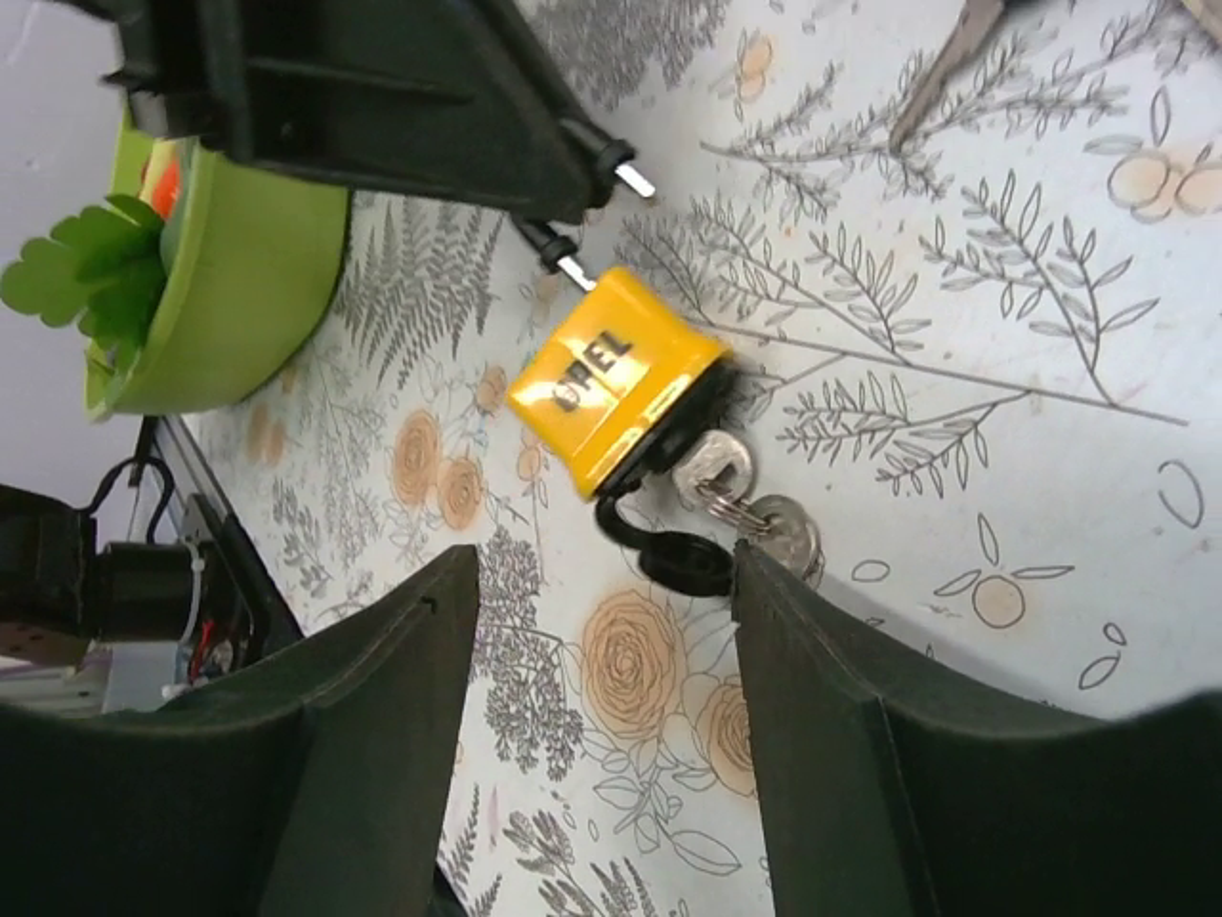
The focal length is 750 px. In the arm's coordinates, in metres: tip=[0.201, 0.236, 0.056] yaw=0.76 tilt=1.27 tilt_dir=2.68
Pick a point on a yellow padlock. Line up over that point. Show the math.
Yellow padlock: pixel (621, 390)
Where the gripper would land: (721, 576)
Offset right in the image ≈ -0.007 m
Offset up in the image ≈ 0.041 m
Image right, in the arm's axes = (cos(yaw), sin(yaw)) = (cos(0.76), sin(0.76)) = (0.725, 0.689)
Image up, in the arm's axes = (-sin(yaw), cos(yaw)) = (-0.689, 0.725)
Move = offset right × image right + offset up × image up = -0.007 × (0.725, 0.689) + 0.041 × (-0.689, 0.725) = (-0.033, 0.025) m
Target = tip + move = (0.201, 0.236) + (-0.033, 0.025) = (0.168, 0.261) m
Distance to move = √((-0.033)² + 0.025²) = 0.041 m
Already lined up (within 0.02 m)? 0.041 ≥ 0.02, so no
